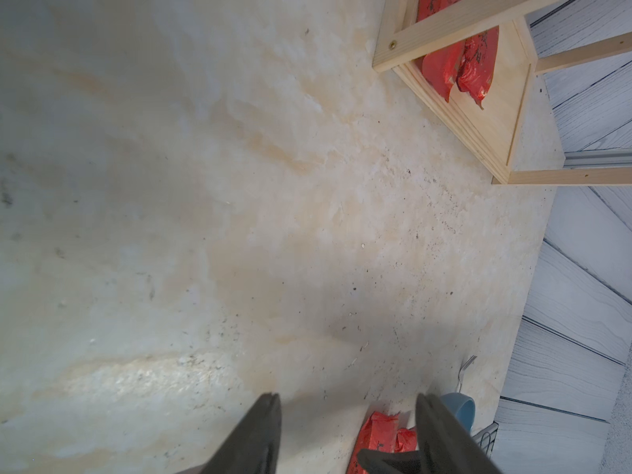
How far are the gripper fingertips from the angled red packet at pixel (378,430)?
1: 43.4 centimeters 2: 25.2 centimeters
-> 2
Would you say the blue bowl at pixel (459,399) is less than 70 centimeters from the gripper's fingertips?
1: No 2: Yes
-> 2
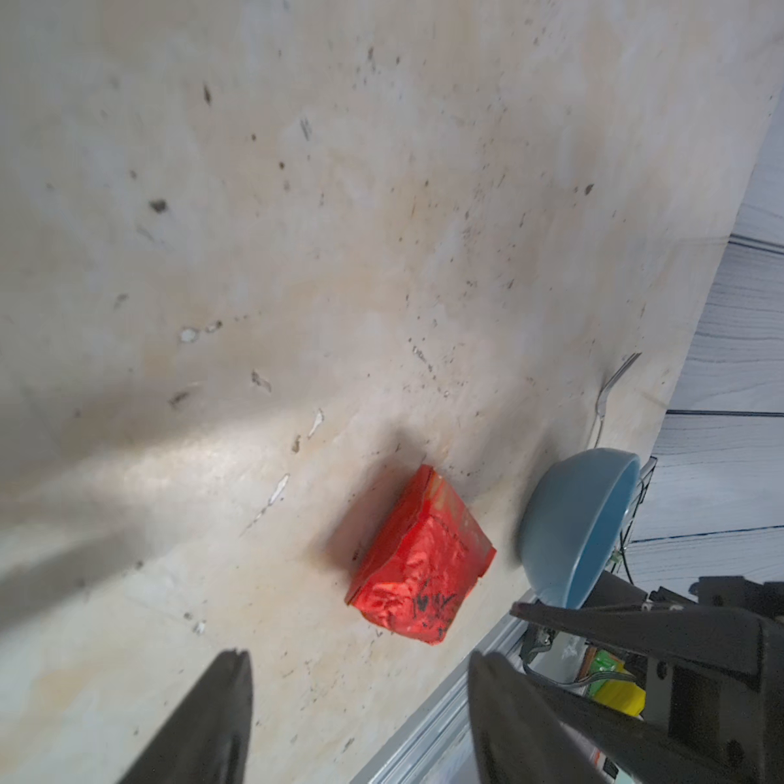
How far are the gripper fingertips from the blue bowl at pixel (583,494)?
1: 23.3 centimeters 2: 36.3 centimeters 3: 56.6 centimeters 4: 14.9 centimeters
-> 1
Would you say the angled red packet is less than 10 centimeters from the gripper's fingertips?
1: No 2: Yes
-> 2
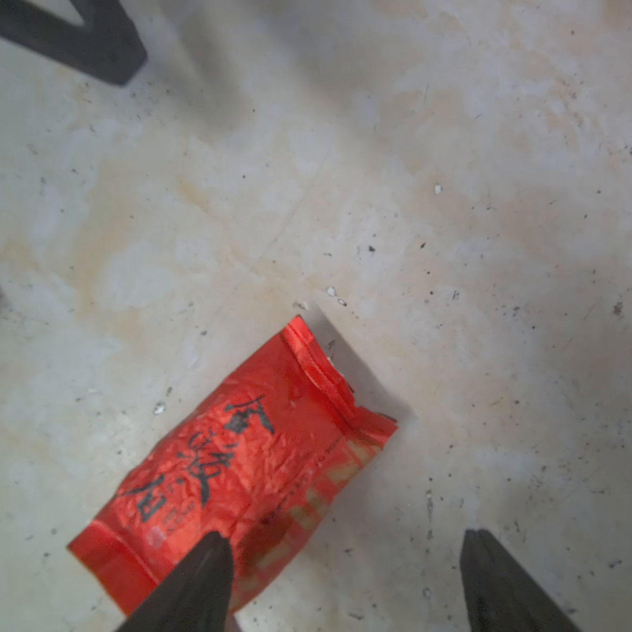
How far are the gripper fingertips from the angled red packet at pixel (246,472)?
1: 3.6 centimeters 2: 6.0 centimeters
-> 1
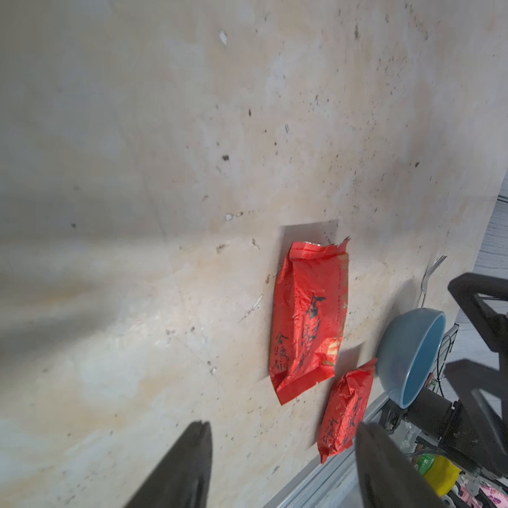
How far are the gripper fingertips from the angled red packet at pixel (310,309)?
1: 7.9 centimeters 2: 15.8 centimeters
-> 1
